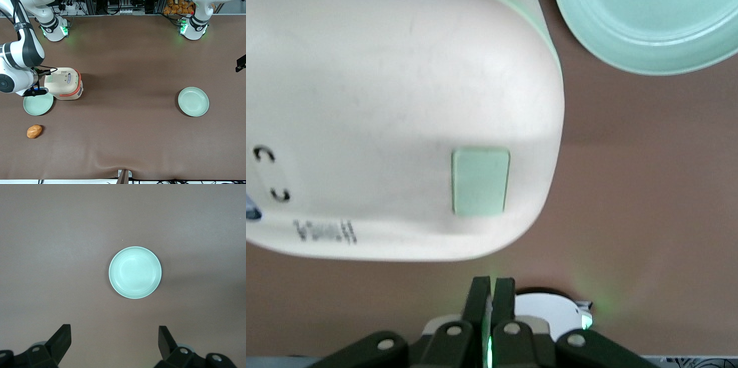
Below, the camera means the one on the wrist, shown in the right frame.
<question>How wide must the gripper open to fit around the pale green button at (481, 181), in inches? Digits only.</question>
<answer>1.0</answer>
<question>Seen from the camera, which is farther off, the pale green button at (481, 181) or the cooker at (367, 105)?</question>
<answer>pale green button</answer>
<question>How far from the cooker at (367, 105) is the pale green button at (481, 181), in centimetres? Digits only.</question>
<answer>6.1</answer>
